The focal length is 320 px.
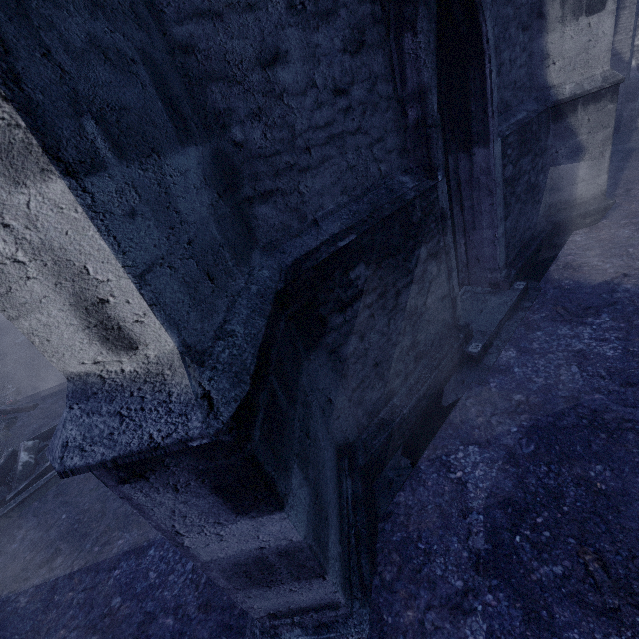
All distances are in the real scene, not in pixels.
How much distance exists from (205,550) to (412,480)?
7.36ft

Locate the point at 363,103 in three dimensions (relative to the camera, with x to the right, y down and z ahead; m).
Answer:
(0.39, -1.89, 2.80)

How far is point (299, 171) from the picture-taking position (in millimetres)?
2457

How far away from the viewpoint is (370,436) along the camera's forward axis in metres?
3.24

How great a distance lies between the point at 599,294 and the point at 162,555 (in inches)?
257

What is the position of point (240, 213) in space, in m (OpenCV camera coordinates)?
(-0.54, -0.73, 2.19)

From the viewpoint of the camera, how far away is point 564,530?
2.54 meters

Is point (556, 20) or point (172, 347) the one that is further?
point (556, 20)

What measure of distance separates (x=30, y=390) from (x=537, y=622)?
35.3 ft

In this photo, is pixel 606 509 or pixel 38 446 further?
pixel 38 446

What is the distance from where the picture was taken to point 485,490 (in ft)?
9.69

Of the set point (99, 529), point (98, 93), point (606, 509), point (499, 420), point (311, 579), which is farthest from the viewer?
point (99, 529)

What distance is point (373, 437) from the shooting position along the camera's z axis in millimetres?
3236

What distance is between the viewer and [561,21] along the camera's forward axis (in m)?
4.89

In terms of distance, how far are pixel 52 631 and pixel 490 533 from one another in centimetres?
426

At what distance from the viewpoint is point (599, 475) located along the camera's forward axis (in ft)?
9.09

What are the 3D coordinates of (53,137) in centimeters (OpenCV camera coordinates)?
(-74, -51, 89)

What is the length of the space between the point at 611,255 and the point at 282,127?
5935mm

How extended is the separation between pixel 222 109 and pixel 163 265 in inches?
52.7

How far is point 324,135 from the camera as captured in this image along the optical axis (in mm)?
2568

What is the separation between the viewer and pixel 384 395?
3371 mm

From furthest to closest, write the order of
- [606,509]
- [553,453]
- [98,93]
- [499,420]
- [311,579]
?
[499,420]
[553,453]
[606,509]
[311,579]
[98,93]

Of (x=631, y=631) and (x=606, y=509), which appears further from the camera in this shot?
(x=606, y=509)
